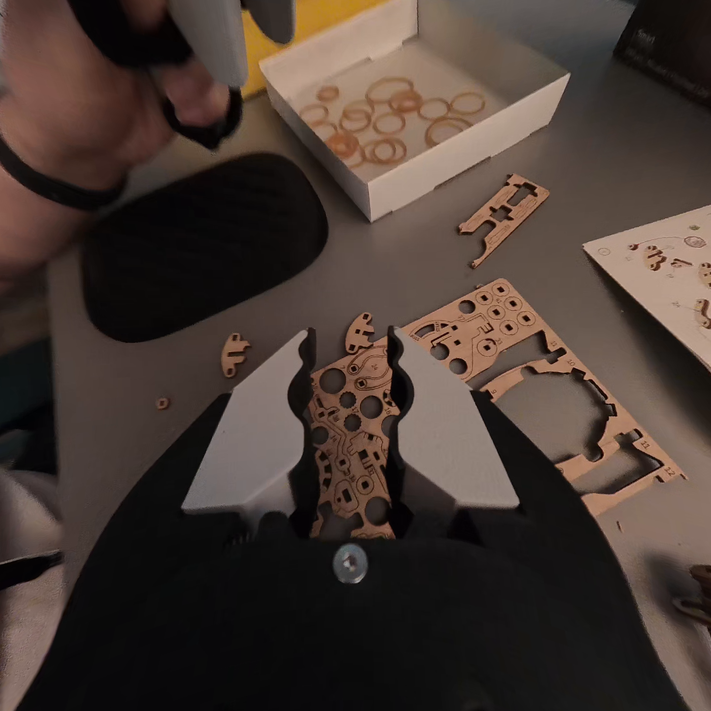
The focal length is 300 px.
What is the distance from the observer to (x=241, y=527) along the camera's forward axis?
0.207 feet

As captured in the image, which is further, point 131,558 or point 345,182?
point 345,182

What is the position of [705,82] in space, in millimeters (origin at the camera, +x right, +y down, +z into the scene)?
(255, -199, 217)

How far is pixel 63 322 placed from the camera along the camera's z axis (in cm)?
22.5

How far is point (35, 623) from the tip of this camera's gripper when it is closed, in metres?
0.283

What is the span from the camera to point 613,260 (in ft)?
0.614

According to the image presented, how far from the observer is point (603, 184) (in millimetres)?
212

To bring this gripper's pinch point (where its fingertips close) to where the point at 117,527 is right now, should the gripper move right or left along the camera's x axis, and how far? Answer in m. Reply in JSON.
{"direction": "left", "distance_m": 0.046}

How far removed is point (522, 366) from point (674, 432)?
77mm

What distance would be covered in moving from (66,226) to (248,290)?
6.16 inches

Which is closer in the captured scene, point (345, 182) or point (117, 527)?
point (117, 527)

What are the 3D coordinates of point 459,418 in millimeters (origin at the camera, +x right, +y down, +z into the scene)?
(29, 18, 84)

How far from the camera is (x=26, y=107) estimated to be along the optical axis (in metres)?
0.135

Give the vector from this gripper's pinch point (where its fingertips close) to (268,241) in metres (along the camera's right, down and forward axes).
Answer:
(-0.059, -0.066, 0.053)

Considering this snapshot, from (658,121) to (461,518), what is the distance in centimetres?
34.0

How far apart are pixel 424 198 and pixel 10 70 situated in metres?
0.221

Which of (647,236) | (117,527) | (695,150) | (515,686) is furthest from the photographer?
(695,150)

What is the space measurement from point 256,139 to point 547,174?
9.86 inches

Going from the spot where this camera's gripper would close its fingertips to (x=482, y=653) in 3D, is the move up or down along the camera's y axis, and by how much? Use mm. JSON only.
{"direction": "down", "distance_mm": 54}

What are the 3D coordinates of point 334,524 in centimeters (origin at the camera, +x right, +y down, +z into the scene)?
(-1.1, 8.7, 15.5)

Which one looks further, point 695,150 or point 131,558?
point 695,150

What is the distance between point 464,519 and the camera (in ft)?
0.204

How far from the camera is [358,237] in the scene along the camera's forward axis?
0.222m

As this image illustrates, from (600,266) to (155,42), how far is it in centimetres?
24.5

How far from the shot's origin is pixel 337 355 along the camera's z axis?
0.190 metres

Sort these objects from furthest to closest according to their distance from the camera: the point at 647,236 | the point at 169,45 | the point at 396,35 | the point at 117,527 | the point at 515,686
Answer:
the point at 396,35, the point at 647,236, the point at 169,45, the point at 117,527, the point at 515,686

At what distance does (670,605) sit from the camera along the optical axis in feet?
0.422
